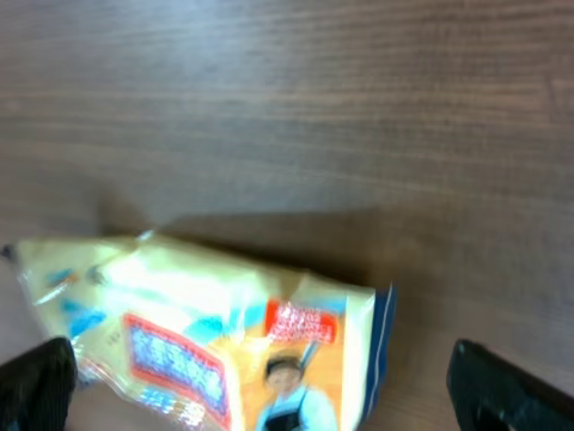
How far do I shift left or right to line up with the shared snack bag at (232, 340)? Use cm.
1.2 centimetres to the left
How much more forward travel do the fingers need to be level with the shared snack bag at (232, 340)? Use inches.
about 1.9 inches
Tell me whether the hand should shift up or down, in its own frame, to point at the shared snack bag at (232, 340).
down
